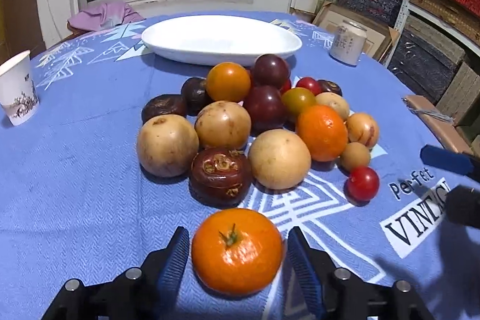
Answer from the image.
What's the depth to the dark wrinkled fruit? No need to be exact. -> 134 mm
gripper aperture needed for the dark wrinkled fruit? No need to be exact. -> 39 mm
The empty white dish is how far from the camera? No need to be exact. -> 336 mm
I'd like to know the distance between the dark wrinkled fruit at (220, 175) and the empty white dish at (220, 38). No need to be exact. -> 322 mm
